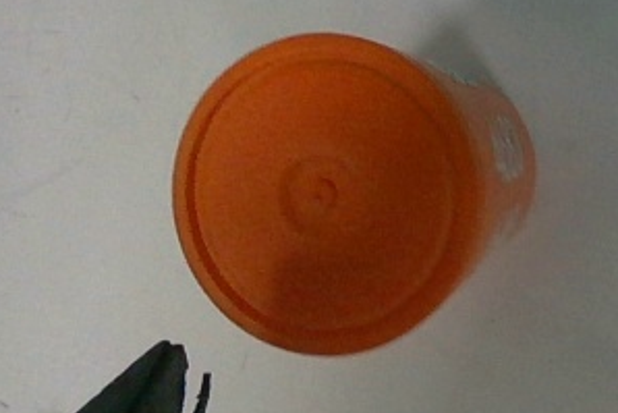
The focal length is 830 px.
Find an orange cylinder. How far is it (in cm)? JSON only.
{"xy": [351, 175], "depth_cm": 11.4}
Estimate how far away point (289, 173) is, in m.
0.116
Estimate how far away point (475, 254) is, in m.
0.118
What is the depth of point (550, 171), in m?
0.190
